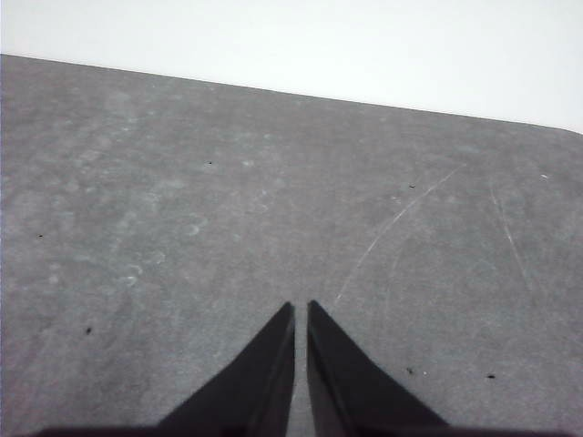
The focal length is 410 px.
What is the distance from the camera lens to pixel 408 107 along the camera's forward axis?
0.69 metres

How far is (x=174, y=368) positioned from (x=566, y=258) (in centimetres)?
36.0

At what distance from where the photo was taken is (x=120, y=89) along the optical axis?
588 millimetres

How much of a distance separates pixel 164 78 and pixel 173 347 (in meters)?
0.52

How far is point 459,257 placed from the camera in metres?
0.37

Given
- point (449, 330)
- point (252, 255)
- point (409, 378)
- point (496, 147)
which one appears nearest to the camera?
point (409, 378)

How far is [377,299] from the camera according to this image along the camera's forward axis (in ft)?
1.00

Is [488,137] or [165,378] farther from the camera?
[488,137]

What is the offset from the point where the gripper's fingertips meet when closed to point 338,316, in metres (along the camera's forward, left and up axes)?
(0.164, -0.027, -0.040)

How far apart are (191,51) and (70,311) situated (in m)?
0.50

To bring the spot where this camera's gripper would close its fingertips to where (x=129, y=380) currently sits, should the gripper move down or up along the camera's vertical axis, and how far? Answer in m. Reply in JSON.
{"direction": "down", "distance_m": 0.060}

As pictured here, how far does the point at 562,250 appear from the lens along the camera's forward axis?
0.40 metres

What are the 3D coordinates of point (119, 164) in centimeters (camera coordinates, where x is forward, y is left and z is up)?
(41.5, 18.0, 5.3)

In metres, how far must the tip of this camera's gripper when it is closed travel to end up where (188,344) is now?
0.15

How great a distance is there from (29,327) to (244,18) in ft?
1.72

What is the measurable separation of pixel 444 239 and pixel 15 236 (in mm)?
354

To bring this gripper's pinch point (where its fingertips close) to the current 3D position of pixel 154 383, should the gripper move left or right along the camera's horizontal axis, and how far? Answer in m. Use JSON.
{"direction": "left", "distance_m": 0.080}

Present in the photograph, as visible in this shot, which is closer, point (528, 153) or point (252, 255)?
point (252, 255)

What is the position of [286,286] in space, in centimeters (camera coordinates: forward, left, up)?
(30.4, 0.9, -5.1)

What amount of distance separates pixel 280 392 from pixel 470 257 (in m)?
0.32

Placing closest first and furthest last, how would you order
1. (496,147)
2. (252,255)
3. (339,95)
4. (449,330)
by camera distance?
(449,330)
(252,255)
(496,147)
(339,95)

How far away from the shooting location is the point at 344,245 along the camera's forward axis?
35.7cm

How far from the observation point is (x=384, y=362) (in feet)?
0.86

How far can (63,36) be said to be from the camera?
0.64 m

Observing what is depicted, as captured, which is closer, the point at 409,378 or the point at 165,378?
the point at 165,378

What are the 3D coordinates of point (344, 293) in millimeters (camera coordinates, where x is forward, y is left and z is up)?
(307, -34, -57)

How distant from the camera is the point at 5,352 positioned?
0.745ft
